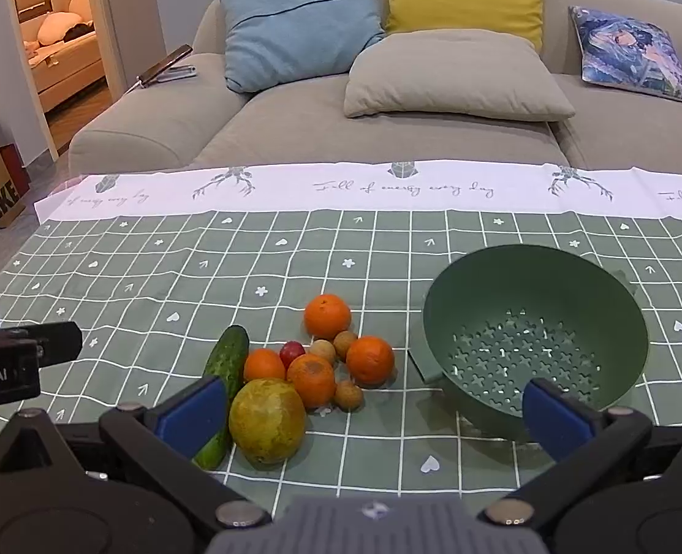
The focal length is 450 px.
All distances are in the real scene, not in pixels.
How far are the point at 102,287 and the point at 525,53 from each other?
3.145 feet

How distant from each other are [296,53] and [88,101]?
2.911 m

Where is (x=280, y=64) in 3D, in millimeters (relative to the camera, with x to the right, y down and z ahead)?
(-163, -550, 1101)

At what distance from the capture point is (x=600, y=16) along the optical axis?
0.974 metres

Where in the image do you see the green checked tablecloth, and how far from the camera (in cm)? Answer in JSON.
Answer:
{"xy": [138, 288], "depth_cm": 55.2}

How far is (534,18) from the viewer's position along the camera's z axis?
3.371 ft

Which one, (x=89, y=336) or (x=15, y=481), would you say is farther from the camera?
(x=89, y=336)

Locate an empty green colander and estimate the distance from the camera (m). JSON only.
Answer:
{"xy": [537, 337], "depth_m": 0.429}

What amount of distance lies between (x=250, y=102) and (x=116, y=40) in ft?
7.431

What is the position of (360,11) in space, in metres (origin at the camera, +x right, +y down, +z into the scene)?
(0.040, -0.704, 1.078)

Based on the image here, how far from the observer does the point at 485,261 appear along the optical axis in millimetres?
421

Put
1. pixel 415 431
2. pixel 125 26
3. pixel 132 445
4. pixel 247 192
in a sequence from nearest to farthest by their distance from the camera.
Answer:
pixel 132 445
pixel 415 431
pixel 247 192
pixel 125 26

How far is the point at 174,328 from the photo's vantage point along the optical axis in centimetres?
49.2

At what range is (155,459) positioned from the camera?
2.78 inches

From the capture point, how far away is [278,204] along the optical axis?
2.209ft

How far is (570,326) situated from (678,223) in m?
0.322

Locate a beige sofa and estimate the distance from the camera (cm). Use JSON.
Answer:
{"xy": [383, 129], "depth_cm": 82.7}

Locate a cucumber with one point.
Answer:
[224,374]

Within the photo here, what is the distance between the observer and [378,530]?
53 millimetres

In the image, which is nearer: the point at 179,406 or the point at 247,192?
the point at 179,406

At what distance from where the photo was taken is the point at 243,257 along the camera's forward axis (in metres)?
0.579

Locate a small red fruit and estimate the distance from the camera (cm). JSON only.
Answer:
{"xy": [293, 349], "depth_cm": 42.9}

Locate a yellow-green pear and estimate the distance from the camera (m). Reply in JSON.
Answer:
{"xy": [267, 423], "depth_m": 0.335}
